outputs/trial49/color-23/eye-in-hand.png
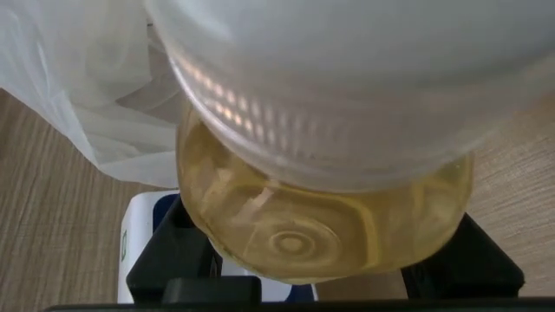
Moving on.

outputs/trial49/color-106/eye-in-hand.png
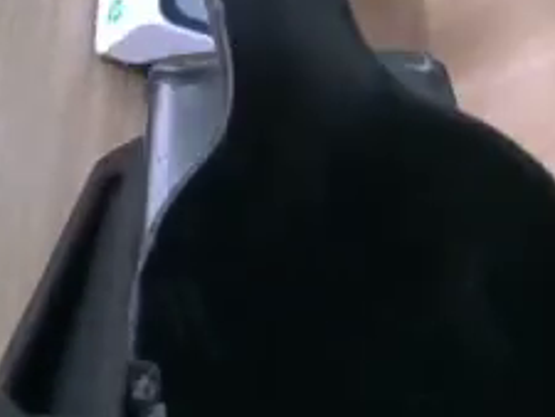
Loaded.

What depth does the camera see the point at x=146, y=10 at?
498 millimeters.
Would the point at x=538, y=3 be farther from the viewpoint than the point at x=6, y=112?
Yep.
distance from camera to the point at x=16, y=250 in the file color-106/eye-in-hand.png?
452 millimeters.
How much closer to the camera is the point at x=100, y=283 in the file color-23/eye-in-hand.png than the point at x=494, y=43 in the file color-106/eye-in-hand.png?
554 millimeters.
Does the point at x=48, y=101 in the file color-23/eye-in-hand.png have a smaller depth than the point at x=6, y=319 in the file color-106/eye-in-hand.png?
Yep.
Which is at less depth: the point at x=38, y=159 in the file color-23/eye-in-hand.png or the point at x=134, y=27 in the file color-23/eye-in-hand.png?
The point at x=38, y=159 in the file color-23/eye-in-hand.png.
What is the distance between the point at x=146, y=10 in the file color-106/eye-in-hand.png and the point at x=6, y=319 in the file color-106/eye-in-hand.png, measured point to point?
207 millimeters.
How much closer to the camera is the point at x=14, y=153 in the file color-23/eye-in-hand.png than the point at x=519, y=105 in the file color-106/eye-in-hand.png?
489 millimeters.
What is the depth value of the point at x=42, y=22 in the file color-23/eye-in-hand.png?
190 millimeters.
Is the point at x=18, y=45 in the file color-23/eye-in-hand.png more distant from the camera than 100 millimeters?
Yep.
